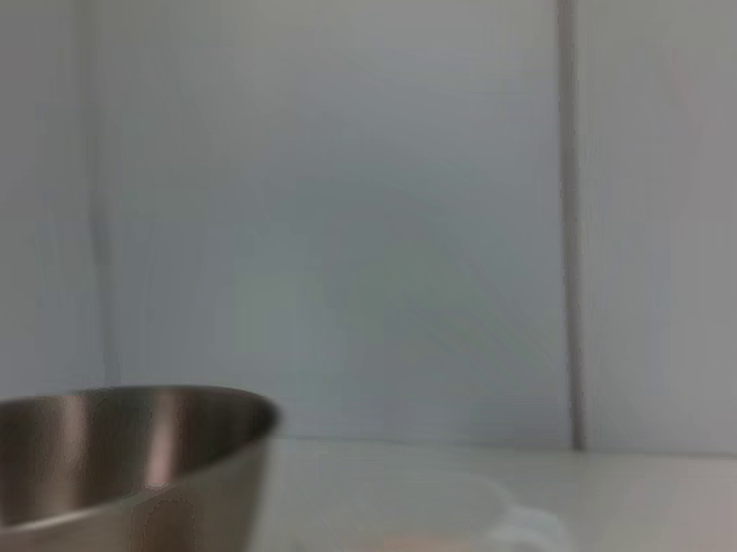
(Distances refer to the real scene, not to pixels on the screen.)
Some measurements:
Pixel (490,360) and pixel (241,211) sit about 24 cm from each other.
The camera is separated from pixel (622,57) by 51 cm.
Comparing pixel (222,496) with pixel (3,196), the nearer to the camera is pixel (222,496).
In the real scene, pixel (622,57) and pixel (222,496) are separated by 36 cm, point to point.
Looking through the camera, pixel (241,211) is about 67 cm away.
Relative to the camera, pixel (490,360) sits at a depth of 58 cm.
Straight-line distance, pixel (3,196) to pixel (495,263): 50 cm.
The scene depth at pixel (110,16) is 73 cm.
